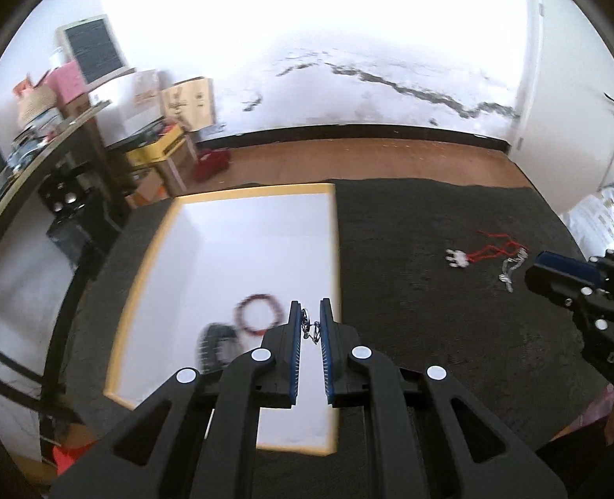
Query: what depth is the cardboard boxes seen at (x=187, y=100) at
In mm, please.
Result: 1125 millimetres, roughly.
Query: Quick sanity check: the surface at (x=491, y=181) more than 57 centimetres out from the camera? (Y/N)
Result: Y.
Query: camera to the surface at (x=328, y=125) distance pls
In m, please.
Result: 1.450 metres or so.
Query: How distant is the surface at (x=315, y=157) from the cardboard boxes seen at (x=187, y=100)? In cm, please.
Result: roughly 89.4 centimetres
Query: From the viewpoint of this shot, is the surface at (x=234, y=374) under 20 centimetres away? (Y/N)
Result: Y.
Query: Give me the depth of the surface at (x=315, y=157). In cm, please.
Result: It's 139.6 centimetres away.
